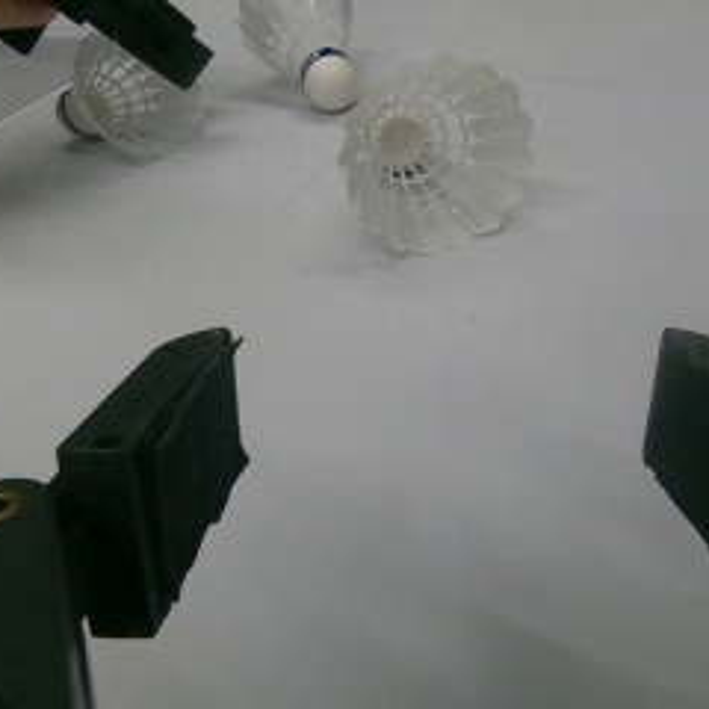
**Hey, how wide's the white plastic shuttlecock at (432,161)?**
About 2.5in across.

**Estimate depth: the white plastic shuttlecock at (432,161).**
Somewhere near 8.8in.

